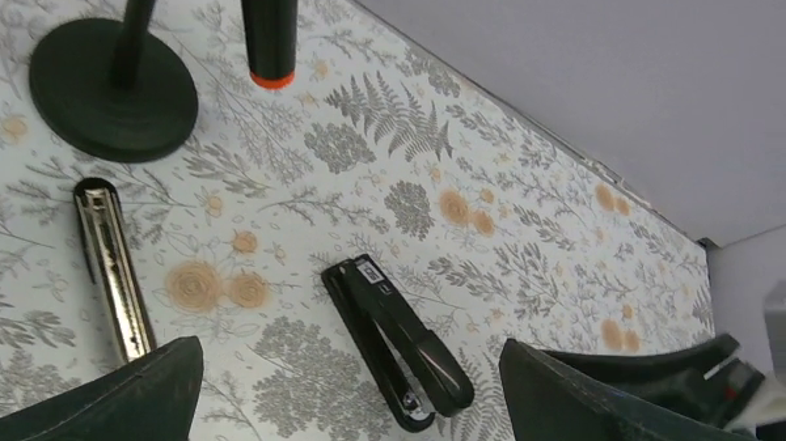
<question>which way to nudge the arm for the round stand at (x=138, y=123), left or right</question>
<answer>Going by the photo, left.</answer>
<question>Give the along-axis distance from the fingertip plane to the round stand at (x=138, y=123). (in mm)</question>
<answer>Roughly 246 mm ahead of the tips.</answer>
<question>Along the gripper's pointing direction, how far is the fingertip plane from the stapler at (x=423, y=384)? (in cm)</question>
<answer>It's 11.1 cm.</answer>
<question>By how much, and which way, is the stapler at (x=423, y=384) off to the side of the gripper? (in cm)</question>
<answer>5.1 cm to the right or so.</answer>
